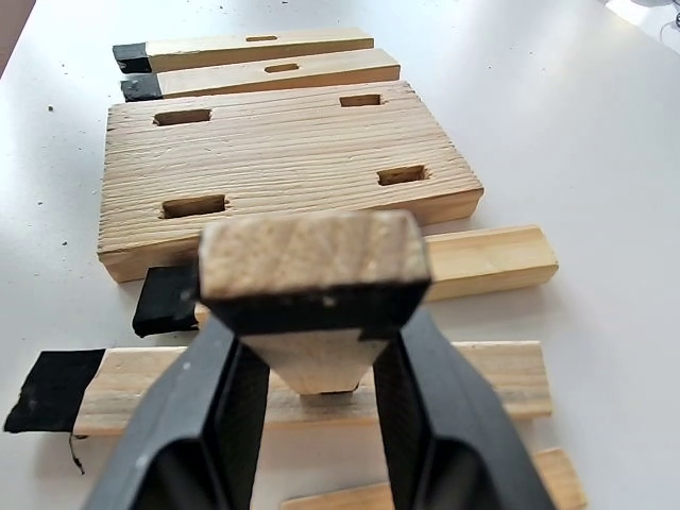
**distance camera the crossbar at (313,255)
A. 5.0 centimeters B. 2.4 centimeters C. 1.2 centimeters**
A

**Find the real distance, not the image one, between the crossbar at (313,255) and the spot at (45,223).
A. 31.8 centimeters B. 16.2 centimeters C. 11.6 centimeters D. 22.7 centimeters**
D

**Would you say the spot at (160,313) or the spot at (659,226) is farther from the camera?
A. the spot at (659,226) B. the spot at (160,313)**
A

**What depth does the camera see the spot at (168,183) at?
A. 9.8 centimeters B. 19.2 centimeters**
B

